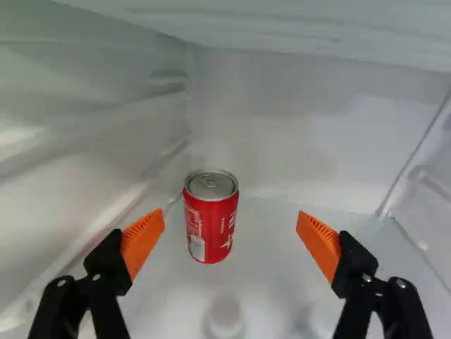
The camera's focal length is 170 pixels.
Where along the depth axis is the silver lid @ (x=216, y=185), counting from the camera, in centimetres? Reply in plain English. The camera is separated from the silver lid @ (x=216, y=185) by 16.8 cm.
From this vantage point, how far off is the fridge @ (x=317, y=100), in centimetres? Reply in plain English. The z-distance from the camera to the fridge @ (x=317, y=100) is 24.3 cm.
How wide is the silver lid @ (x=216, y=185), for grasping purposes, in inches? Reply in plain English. To fit around the silver lid @ (x=216, y=185), the fingers should spread 2.1 in.
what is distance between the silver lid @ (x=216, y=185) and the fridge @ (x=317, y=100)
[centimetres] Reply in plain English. The distance separating the silver lid @ (x=216, y=185) and the fridge @ (x=317, y=100) is roughly 19.8 cm.
